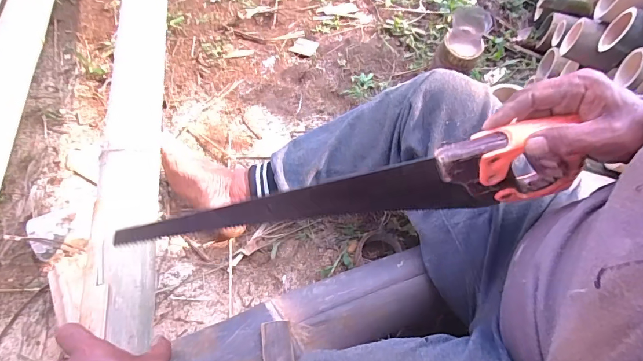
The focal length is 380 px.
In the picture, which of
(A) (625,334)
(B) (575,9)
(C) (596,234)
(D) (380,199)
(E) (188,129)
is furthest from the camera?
(B) (575,9)

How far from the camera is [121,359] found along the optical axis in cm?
34.0

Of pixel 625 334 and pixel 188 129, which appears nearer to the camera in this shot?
pixel 625 334

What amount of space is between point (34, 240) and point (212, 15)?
660mm

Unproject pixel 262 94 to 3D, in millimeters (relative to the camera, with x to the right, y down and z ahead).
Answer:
(-129, -188, 832)

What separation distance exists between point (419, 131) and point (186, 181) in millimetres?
388

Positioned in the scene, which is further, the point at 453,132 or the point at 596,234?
the point at 453,132

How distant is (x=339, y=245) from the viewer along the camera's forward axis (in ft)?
2.159

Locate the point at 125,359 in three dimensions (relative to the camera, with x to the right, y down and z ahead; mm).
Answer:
(-176, 161, 342)

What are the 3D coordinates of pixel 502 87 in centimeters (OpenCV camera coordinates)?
(34.4, -17.8, 72.3)

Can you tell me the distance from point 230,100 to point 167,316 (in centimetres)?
45.2

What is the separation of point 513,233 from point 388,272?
0.166 metres

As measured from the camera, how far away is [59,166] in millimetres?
735

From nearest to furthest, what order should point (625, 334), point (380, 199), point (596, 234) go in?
point (625, 334), point (596, 234), point (380, 199)

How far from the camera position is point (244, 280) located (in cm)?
62.9

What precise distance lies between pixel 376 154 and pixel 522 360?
0.332 metres

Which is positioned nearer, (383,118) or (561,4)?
(383,118)

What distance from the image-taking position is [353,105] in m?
0.817

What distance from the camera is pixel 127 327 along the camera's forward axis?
1.248 feet

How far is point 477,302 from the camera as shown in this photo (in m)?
0.436

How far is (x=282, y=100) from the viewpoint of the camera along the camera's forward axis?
829 mm

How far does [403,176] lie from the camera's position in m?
0.349
